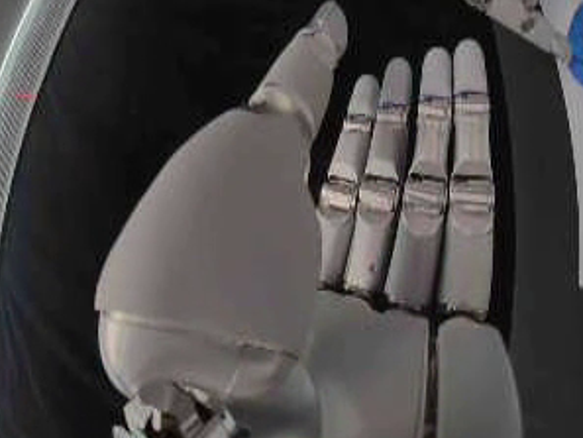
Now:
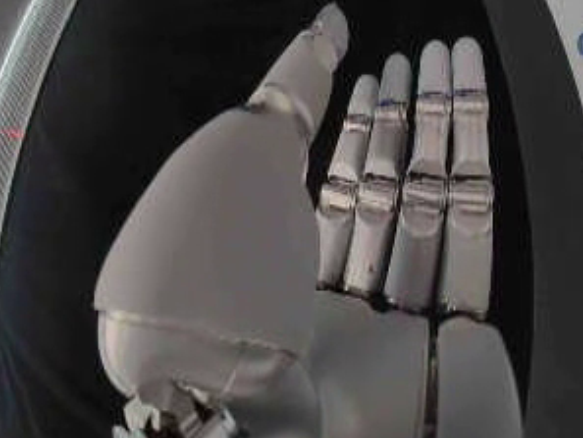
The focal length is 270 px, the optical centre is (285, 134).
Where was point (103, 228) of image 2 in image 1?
[111, 193]
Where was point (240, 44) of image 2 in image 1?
[252, 24]
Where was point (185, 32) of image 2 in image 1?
[199, 9]
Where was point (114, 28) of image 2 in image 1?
[129, 0]
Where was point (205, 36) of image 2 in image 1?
[218, 14]
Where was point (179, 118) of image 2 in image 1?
[190, 92]
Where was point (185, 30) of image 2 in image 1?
[199, 7]
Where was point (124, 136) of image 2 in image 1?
[135, 106]
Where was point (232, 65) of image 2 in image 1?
[243, 45]
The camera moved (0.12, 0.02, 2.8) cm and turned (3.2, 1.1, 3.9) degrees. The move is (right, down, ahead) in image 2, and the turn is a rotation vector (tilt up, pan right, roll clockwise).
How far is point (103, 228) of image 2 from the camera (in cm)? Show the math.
In image 1: (111, 193)
Lens distortion: too large to triangulate
Estimated depth ≈ 63.5 cm
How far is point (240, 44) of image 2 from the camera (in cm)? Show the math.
In image 1: (252, 24)
Lens distortion: too large to triangulate
Estimated depth ≈ 76.3 cm
